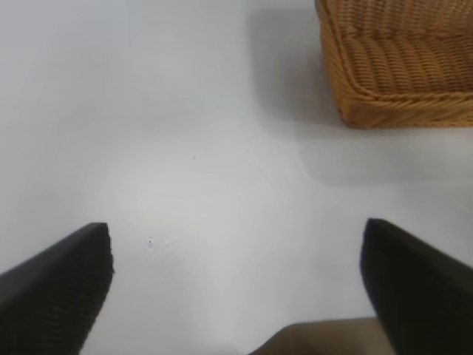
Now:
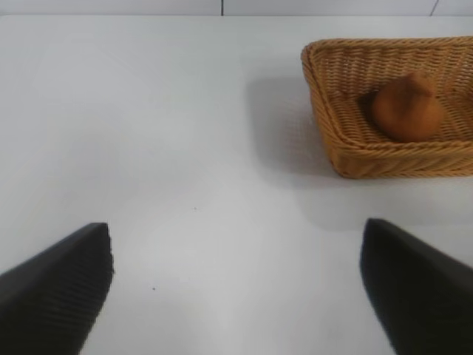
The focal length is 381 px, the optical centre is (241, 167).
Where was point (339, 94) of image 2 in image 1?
[353, 30]
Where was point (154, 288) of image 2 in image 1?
[149, 244]
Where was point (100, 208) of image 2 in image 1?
[89, 157]
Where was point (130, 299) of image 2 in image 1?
[124, 255]
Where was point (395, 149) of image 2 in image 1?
[413, 100]
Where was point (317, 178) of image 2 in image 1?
[323, 127]
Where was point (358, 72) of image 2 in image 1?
[375, 5]
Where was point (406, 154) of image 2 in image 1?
[424, 106]
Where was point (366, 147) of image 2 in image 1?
[381, 98]
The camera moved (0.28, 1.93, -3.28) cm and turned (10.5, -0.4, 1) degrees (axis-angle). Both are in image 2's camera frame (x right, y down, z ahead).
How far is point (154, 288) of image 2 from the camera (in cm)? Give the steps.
In image 1: (149, 244)
Lens distortion: small
With the camera's turn undone = (149, 244) rotated by (-10.5, 0.4, -1) degrees = (149, 322)
Disparity in y = 322 - 288 = 34 px
Pixels from centre = 322 - 167 = 155 px
Depth = (focal length × move down - pixels from centre × move ahead) / disparity = (381 × 1.93 - 155 × (-3.28)) / 34 = (735.33 - (-508.4)) / 34 = 1243.73 / 34 = 36.6 cm
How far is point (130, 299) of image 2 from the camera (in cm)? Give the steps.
In image 1: (124, 255)
Lens distortion: small
With the camera's turn undone = (124, 255) rotated by (-10.5, 0.4, -1) degrees = (122, 335)
Disparity in y = 335 - 299 = 36 px
Pixels from centre = 335 - 167 = 168 px
Depth = (focal length × move down - pixels from centre × move ahead) / disparity = (381 × 1.93 - 168 × (-3.28)) / 36 = (735.33 - (-551.04)) / 36 = 1286.37 / 36 = 35.7 cm
